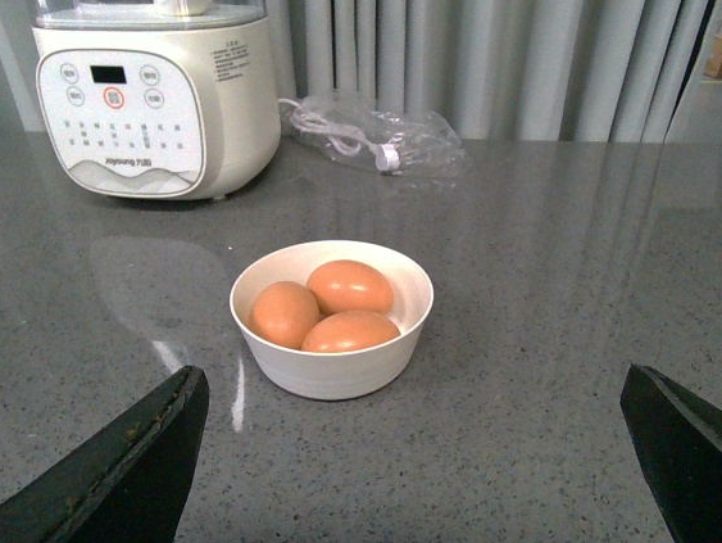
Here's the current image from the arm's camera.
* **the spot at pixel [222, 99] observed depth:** 45.8 centimeters
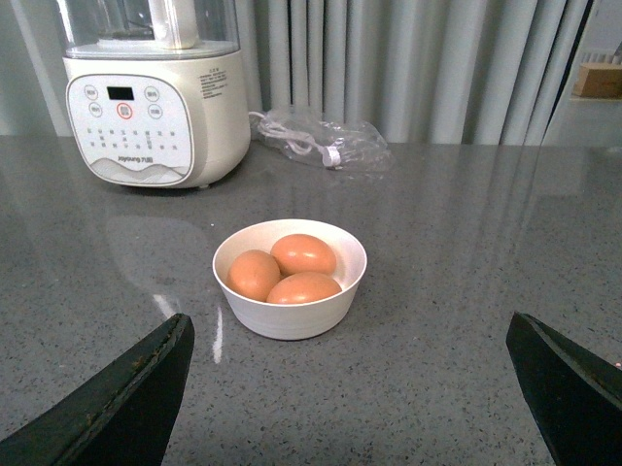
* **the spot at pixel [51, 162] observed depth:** 61.7 centimeters
